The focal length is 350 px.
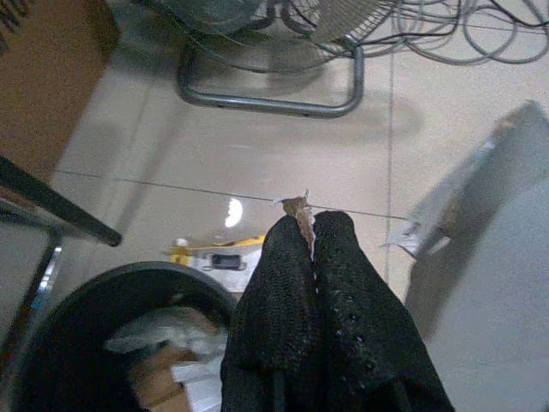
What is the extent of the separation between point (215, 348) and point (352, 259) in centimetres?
52.6

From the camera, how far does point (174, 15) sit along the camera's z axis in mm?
639

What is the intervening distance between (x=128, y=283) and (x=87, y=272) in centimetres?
28.7

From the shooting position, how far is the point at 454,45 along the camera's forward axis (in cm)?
89.3

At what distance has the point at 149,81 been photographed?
83.1 centimetres

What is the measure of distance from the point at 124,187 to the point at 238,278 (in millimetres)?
313

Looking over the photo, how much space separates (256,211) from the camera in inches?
28.30

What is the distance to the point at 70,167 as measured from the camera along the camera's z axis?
740 millimetres

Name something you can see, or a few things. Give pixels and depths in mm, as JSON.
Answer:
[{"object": "brown scrap", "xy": [299, 209], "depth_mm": 96}]

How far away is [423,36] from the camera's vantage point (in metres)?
0.900

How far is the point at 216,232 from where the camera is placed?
69.8cm

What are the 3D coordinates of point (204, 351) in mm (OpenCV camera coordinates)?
(-110, 222, 533)

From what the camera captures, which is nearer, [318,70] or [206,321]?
[206,321]

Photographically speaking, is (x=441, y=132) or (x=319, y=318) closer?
(x=319, y=318)

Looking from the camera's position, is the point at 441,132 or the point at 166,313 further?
the point at 441,132

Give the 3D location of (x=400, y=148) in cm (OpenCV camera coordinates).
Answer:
(28.0, -13.1, 78.6)

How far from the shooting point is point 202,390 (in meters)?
0.460

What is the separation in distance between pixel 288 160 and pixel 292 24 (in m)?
0.323
